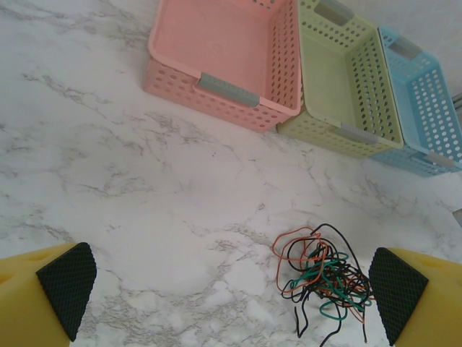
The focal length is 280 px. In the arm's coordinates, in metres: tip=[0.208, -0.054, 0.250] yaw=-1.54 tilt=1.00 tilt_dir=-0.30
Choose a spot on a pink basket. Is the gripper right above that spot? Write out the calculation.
Pink basket: at (225, 59)
Going straight down, the gripper lands at: (130, 282)
Error right in the picture ≈ 0.098 m
Error up in the picture ≈ 0.347 m
Picture right, in the arm's axes = (cos(yaw), sin(yaw)) = (cos(-1.54), sin(-1.54)) = (0.031, -1.000)
Picture up, in the arm's axes = (-sin(yaw), cos(yaw)) = (1.000, 0.031)
Move = error right × picture right + error up × picture up = 0.098 × (0.031, -1.000) + 0.347 × (1.000, 0.031) = (0.350, -0.087) m
Goal = tip + move = (0.208, -0.054) + (0.350, -0.087) = (0.558, -0.141) m
Distance to move = √(0.350² + (-0.087)²) = 0.361 m
Lined up (within 0.02 m)? 0.361 ≥ 0.02, so no
